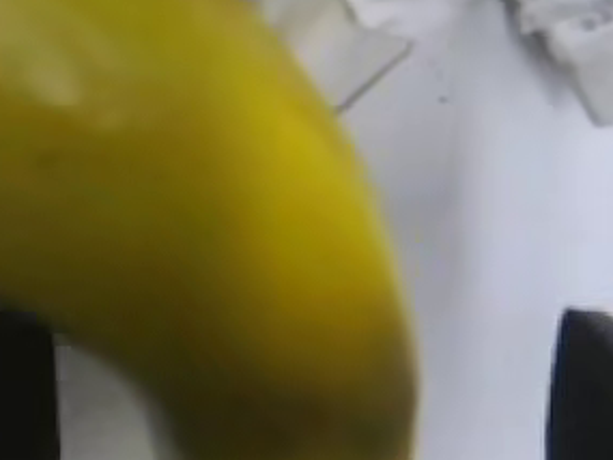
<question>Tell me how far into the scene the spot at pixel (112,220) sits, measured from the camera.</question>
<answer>9.4 centimeters.</answer>
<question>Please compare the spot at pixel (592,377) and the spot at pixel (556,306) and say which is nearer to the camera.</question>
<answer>The spot at pixel (592,377).</answer>
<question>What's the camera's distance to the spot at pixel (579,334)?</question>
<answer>11.3 centimeters.</answer>
